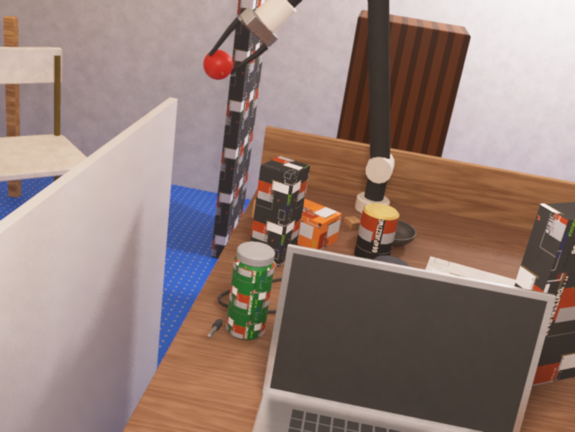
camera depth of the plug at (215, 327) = 3.6ft
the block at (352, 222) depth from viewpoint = 5.0ft
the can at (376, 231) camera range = 4.4ft
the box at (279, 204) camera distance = 4.2ft
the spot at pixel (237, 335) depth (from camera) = 3.5ft
